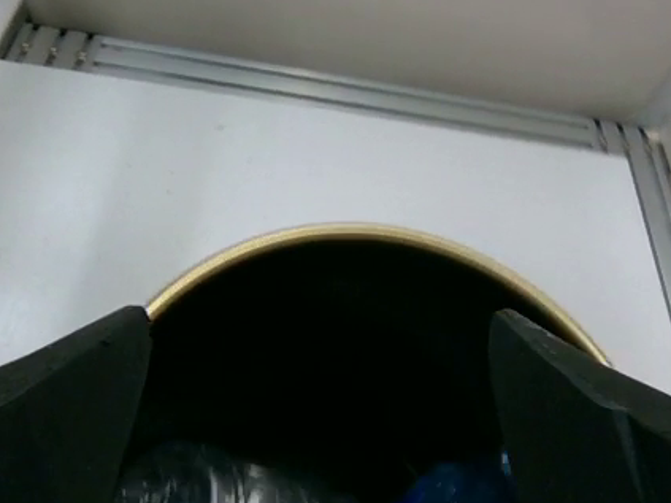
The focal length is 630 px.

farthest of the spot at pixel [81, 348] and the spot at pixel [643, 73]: The spot at pixel [643, 73].
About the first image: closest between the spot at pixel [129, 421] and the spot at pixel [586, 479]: The spot at pixel [586, 479].
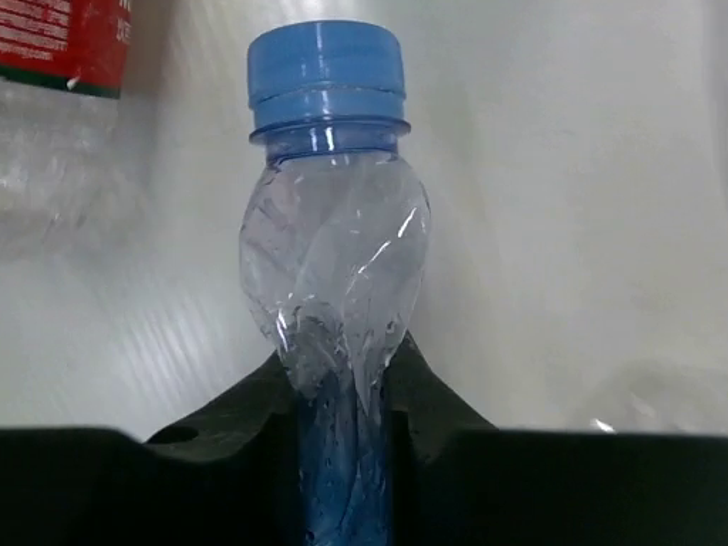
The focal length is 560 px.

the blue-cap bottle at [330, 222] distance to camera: 4.6 inches.
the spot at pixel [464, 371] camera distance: 7.3 inches.
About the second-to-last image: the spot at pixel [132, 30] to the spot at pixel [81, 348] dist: 26.5 inches.
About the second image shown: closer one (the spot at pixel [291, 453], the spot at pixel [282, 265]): The spot at pixel [291, 453].
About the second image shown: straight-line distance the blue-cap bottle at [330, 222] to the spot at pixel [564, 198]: 3.5 inches.
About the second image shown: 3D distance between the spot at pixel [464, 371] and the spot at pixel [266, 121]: 4.2 inches.
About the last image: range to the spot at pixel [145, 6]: 6.0 inches.
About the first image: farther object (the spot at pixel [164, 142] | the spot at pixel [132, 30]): The spot at pixel [132, 30].
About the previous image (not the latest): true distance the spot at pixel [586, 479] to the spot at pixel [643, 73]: 29.1 inches.
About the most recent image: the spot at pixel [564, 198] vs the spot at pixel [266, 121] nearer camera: The spot at pixel [266, 121].
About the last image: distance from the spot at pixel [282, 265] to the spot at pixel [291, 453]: 1.8 inches.
